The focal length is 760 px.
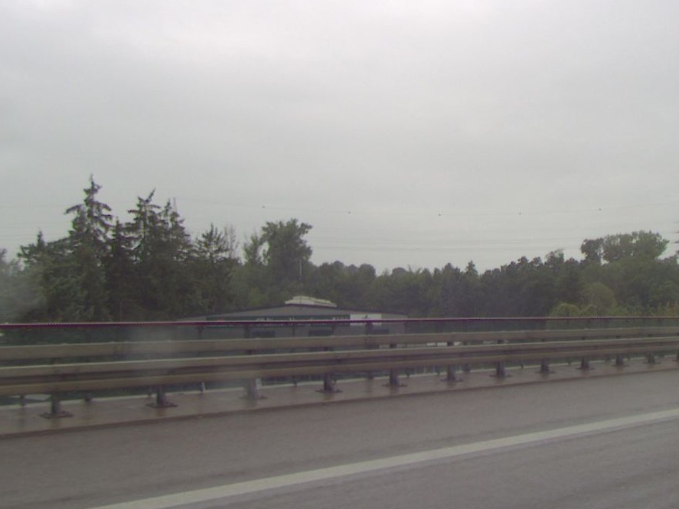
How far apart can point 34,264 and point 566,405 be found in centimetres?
4592

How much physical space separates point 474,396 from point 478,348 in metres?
1.97

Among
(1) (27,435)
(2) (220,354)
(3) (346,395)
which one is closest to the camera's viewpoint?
(1) (27,435)

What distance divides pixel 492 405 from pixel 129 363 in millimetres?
4820

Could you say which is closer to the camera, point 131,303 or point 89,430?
point 89,430

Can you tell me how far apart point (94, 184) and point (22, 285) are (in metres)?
19.7

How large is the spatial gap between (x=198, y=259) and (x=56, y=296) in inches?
1201

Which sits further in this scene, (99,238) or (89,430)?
(99,238)

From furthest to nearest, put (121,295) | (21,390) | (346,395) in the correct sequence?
(121,295) → (346,395) → (21,390)

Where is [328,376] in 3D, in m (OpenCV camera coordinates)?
(-0.17, 1.96, 12.61)

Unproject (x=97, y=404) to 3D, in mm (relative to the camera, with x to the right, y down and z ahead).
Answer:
(-3054, 1839, 9757)

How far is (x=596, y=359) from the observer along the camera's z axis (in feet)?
55.8

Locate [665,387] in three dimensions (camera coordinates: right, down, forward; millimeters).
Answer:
(5505, 2162, 12414)

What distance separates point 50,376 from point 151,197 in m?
60.9

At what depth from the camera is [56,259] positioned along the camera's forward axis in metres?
51.4

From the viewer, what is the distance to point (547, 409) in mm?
9758

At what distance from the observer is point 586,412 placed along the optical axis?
31.8 ft

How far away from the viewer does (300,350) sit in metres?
12.3

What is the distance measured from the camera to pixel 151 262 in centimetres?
6697

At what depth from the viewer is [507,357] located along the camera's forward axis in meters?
13.5

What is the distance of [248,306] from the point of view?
66202 mm

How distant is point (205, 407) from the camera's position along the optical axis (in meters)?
9.52

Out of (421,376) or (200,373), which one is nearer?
(200,373)
